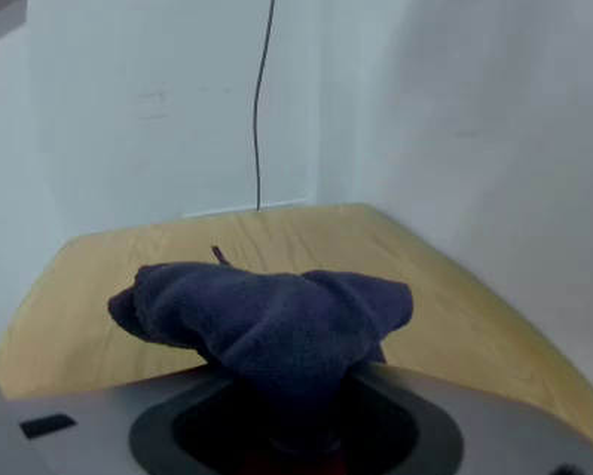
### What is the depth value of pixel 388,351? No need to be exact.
0.18 meters.

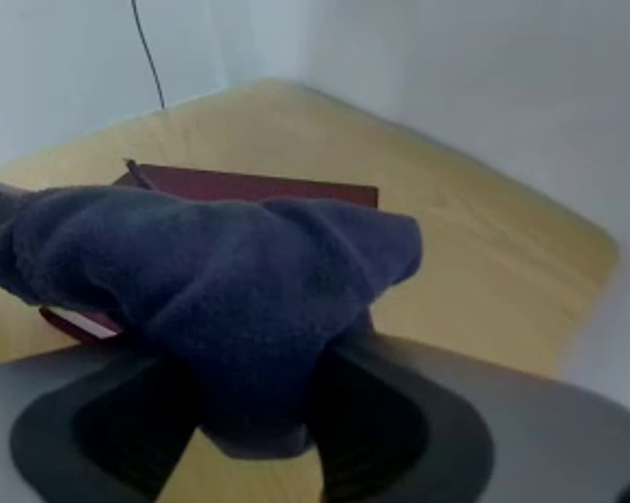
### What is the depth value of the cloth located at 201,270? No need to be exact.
0.08 meters.

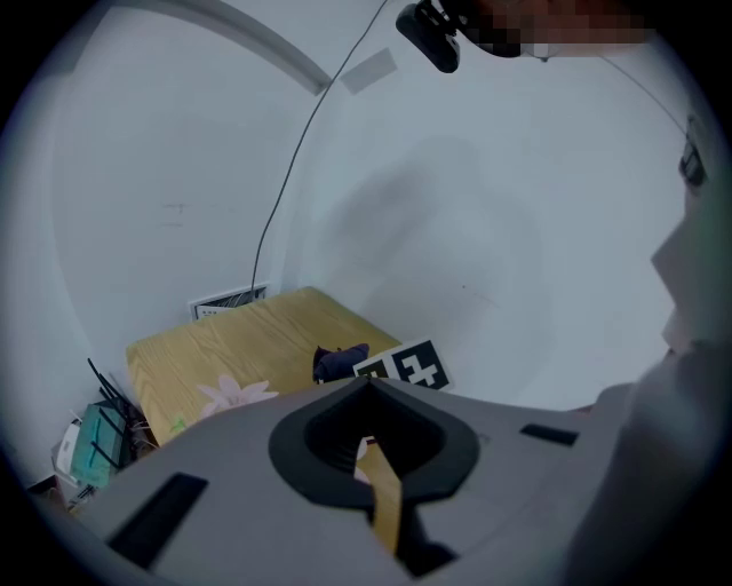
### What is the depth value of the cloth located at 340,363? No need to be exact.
0.28 meters.

